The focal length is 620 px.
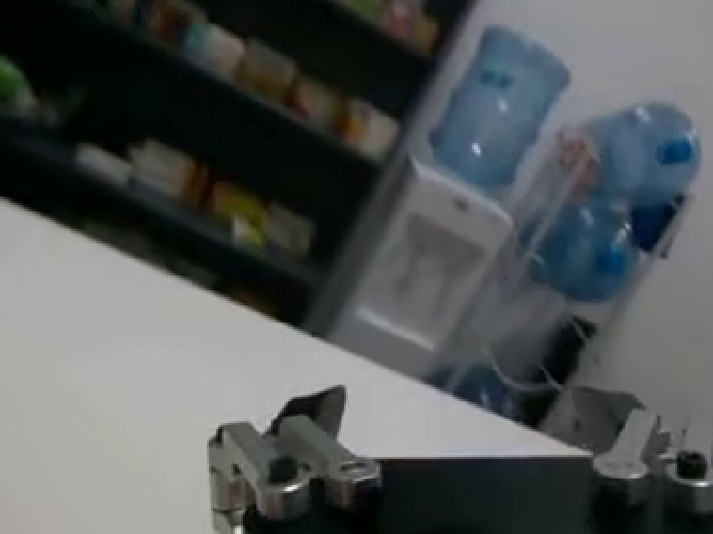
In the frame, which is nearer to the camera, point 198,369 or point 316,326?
point 198,369

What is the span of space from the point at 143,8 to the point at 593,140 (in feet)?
4.192

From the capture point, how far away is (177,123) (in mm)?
1874

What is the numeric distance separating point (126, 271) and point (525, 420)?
1.592m

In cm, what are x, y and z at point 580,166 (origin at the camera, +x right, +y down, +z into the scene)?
(60.9, -27.3, 161.3)

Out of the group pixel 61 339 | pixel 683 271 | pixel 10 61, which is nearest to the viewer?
pixel 61 339

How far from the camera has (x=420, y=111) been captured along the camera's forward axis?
1.845 m

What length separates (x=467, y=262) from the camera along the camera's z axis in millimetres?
1650

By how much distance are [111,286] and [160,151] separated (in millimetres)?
1313

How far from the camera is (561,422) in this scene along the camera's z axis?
207.5 centimetres

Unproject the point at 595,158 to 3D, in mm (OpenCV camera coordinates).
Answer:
(662, -299, 1636)

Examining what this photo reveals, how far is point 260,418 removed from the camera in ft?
1.611

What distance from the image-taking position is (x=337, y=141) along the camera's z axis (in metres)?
1.642

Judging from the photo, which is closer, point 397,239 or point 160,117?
point 397,239

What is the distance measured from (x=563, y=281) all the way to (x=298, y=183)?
2.786 feet

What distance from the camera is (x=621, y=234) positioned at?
5.549 feet

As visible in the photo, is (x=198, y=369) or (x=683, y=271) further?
(x=683, y=271)

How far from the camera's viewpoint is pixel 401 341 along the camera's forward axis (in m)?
1.721

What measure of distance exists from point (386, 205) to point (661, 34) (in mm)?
1026

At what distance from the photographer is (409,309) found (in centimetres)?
171.2

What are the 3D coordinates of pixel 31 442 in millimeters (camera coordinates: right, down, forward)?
(-182, 99, 376)

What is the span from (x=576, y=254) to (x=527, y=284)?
47.3cm

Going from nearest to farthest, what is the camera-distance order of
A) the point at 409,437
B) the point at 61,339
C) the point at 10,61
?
the point at 61,339 → the point at 409,437 → the point at 10,61
